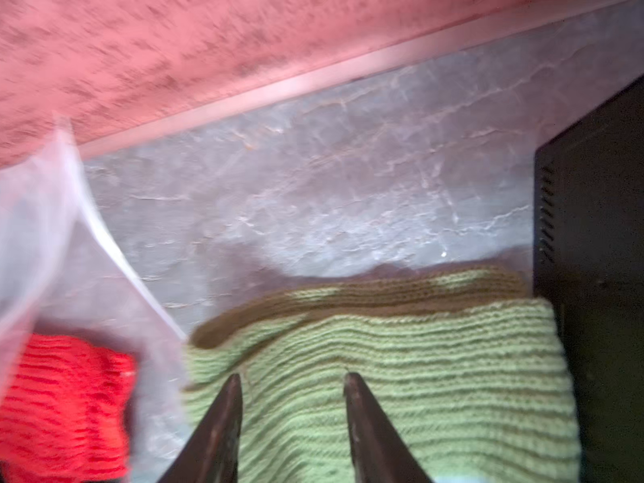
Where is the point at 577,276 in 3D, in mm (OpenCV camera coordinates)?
(128, 16, 153)

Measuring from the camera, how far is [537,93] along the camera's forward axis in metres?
0.20

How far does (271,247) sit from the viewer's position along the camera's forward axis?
220mm

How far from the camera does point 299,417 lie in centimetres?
17.9

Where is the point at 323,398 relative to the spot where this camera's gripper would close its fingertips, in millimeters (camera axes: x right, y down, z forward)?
(10, 43, 78)

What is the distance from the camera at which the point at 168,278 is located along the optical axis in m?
0.23

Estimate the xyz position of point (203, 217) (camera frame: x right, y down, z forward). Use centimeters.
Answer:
(-10.6, -2.0, 22.9)

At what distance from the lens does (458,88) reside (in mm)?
212

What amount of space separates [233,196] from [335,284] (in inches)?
4.37

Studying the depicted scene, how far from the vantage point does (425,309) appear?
17.1 centimetres

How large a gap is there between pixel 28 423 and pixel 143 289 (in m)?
0.14

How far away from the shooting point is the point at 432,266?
20.0cm

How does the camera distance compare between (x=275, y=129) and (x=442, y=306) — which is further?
(x=275, y=129)

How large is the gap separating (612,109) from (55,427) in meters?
0.41

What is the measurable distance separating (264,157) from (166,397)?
211 millimetres

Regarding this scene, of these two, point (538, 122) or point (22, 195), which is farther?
point (22, 195)

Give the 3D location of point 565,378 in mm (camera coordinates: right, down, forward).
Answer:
(120, 64, 150)

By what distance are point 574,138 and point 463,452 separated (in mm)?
168

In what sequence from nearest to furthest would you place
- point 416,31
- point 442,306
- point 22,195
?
point 442,306 < point 416,31 < point 22,195

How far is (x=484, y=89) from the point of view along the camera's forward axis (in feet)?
0.68

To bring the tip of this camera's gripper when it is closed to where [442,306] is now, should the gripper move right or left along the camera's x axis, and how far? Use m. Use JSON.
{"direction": "right", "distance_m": 0.081}

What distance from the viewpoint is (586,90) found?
0.20m

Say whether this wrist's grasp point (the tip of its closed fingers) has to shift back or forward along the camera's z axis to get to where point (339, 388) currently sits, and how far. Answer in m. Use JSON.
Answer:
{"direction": "forward", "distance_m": 0.076}

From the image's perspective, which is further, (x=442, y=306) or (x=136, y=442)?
(x=136, y=442)

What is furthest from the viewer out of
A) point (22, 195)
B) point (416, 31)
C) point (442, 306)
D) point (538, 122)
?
point (22, 195)

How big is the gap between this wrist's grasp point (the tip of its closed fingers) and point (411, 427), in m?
0.10

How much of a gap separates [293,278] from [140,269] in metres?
0.15
